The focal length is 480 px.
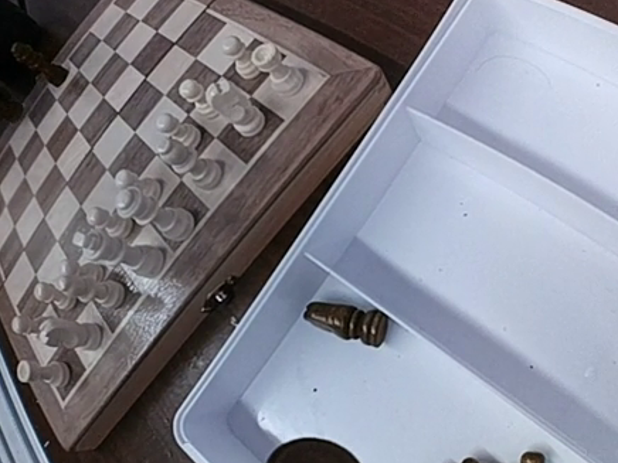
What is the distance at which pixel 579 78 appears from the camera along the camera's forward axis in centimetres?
20.9

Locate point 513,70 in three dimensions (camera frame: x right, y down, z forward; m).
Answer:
(0.106, -0.084, 0.225)

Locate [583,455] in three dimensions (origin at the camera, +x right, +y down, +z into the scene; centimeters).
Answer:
(11.4, 9.0, 16.0)

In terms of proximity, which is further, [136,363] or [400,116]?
[136,363]

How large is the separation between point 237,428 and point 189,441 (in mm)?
35

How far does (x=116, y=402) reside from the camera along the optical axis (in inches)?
9.91

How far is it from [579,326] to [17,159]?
41.1cm

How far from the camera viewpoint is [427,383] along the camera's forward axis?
202mm

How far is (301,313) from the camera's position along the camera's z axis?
0.232 m

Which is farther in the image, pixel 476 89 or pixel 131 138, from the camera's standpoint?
pixel 131 138

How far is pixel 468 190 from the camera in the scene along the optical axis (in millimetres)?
219

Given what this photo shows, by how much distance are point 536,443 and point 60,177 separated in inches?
13.20

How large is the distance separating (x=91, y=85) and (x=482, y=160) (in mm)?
285

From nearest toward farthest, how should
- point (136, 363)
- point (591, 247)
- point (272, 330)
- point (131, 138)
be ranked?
point (591, 247) < point (272, 330) < point (136, 363) < point (131, 138)

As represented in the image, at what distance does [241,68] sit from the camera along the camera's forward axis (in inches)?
10.21

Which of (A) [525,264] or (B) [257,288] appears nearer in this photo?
(A) [525,264]

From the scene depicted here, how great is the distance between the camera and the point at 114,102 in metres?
0.312

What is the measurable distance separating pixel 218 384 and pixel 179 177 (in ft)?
0.391

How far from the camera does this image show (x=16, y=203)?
33.3 cm

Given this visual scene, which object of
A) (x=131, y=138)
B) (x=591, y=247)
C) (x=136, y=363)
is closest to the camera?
(x=591, y=247)

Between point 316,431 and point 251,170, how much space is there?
0.134 meters

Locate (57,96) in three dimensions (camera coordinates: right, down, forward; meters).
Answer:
(-0.206, -0.114, 0.351)

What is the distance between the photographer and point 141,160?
0.281 meters
